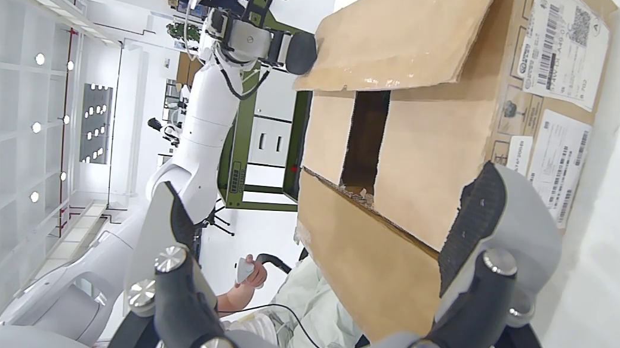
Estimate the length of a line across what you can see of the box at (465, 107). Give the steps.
Actual size ≈ 45.3 cm
Edges: (298, 232), (610, 0)
Size in the image = √((610 - 298)² + (232 - 0)²) = 389 px
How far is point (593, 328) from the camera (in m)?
0.245
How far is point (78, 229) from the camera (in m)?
5.910
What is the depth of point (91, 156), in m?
6.094
